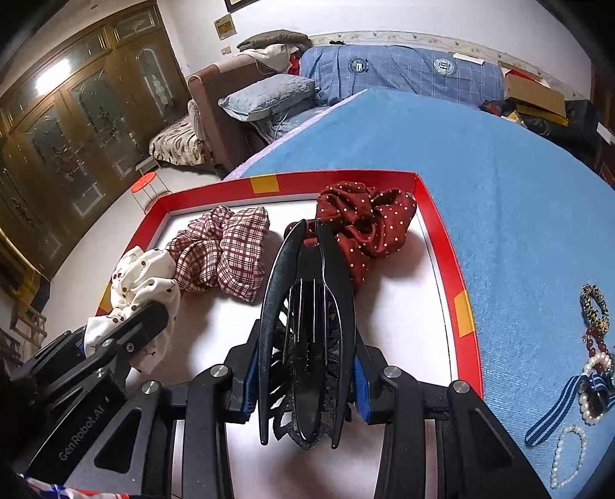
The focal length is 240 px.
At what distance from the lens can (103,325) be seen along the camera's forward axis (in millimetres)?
90

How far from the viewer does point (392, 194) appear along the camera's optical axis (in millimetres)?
143

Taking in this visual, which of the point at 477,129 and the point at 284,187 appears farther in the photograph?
the point at 477,129

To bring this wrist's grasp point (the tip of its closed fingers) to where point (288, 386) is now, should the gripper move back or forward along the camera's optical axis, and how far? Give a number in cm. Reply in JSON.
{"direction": "back", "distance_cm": 3.9}

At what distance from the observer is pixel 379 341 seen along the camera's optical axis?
0.13 metres

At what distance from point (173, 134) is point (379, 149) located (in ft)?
8.27

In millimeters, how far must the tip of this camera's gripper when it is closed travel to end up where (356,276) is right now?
41

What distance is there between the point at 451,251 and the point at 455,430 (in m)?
0.11

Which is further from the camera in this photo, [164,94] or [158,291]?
[164,94]

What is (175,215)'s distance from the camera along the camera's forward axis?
0.763ft

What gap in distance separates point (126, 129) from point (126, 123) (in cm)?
9.2

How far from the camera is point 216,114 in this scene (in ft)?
4.18

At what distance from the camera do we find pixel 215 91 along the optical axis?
116.1 centimetres

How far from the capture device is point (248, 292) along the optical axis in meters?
0.14

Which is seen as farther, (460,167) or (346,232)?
(460,167)

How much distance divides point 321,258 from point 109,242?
102.34 inches

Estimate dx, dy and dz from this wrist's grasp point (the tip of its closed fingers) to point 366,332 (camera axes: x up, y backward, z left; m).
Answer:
(-0.004, -0.002, -0.036)

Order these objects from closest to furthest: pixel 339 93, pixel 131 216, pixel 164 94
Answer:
pixel 339 93, pixel 131 216, pixel 164 94

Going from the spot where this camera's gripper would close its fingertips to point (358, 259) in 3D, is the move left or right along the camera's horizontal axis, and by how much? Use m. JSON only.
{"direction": "right", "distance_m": 0.029}

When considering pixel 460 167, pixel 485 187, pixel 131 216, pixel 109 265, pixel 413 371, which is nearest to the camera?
pixel 413 371

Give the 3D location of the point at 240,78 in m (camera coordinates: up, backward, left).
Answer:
(1.300, -1.221, 0.433)

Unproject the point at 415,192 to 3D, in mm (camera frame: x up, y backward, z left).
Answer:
(62, -179, -96)

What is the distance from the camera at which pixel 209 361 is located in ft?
0.44

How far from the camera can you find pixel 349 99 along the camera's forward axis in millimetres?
412

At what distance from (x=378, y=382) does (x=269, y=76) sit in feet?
6.49

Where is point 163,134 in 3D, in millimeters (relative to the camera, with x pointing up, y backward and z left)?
(1541, -2116, 1655)
